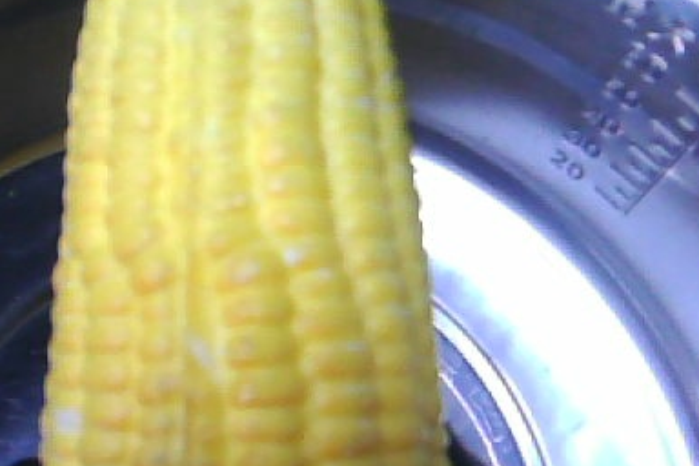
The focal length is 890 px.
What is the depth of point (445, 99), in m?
0.175
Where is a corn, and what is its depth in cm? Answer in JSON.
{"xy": [241, 352], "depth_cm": 8.5}
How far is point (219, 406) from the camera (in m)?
0.084
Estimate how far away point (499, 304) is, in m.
0.182
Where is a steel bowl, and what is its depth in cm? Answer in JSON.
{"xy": [612, 334], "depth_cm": 17.1}
